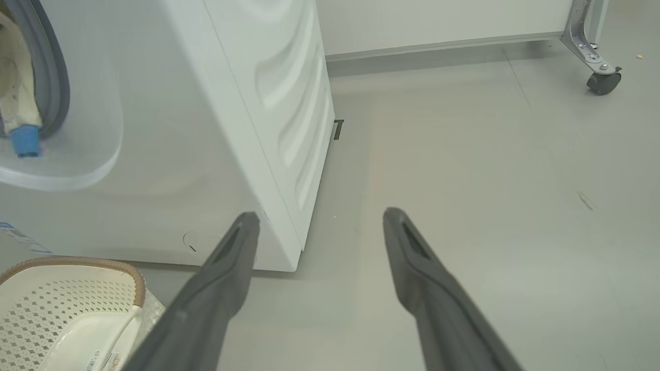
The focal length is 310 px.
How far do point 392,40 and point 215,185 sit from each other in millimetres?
679

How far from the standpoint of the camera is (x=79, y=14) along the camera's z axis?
23.7 centimetres

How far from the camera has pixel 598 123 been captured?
64.4 centimetres

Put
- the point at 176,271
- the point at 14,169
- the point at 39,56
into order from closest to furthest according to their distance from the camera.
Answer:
the point at 39,56 → the point at 14,169 → the point at 176,271

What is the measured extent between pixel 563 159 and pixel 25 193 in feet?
3.003

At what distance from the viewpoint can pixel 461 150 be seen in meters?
0.655

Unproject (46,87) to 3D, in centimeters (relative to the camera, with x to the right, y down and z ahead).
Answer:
(-29.1, -10.0, 30.0)

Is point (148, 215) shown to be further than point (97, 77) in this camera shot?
Yes

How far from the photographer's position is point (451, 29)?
798 millimetres

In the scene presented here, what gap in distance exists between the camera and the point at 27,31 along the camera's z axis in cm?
25.3

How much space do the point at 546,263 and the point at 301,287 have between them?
0.373 meters

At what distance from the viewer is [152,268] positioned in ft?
1.866

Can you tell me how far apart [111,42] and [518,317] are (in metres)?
0.551

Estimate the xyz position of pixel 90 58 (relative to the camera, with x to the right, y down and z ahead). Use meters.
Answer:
(-0.217, -0.115, 0.268)

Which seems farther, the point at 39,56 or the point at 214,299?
the point at 39,56

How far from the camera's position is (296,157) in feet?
1.583

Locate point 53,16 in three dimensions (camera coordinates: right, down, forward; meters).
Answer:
(-0.234, -0.143, 0.244)

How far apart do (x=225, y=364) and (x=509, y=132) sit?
0.686 metres

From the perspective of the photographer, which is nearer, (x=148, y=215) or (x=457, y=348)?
(x=457, y=348)

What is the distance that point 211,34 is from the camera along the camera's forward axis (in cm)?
26.0

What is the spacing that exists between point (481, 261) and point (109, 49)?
531 mm

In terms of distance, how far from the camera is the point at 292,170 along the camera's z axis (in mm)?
467

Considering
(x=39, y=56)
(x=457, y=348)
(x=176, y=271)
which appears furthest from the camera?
(x=176, y=271)
